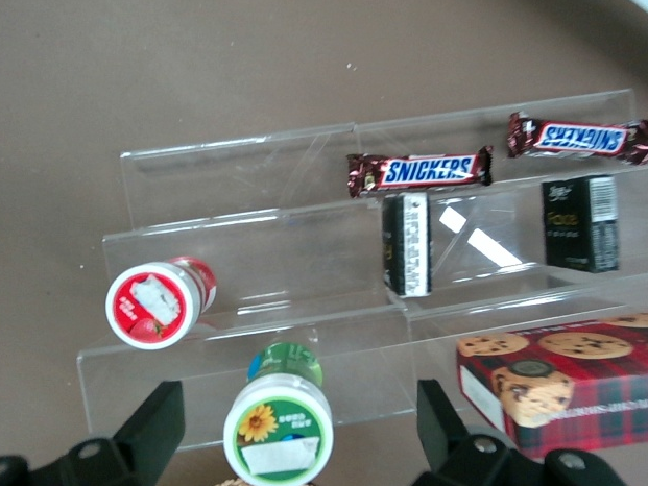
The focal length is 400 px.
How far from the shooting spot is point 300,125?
0.419 metres

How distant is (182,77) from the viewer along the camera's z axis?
411mm

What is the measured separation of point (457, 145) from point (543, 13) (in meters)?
0.172

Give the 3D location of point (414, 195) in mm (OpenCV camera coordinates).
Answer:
(64, -34, 285)

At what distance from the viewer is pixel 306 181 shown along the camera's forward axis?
422mm

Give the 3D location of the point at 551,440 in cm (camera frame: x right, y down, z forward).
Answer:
(11.8, 10.3, 20.5)

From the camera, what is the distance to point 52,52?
15.87 inches

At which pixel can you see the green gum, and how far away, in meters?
(279,429), 0.195 meters

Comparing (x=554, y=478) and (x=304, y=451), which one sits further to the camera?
(x=304, y=451)

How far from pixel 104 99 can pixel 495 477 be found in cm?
45.8

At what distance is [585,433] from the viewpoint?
0.205 metres

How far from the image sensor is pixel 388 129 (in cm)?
42.4

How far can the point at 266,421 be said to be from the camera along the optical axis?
0.640 ft

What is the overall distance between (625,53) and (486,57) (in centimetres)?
15.7

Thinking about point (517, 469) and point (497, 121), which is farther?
point (497, 121)

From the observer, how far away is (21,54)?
401 millimetres

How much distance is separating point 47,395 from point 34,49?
35.3cm

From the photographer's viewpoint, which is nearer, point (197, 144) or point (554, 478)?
point (554, 478)
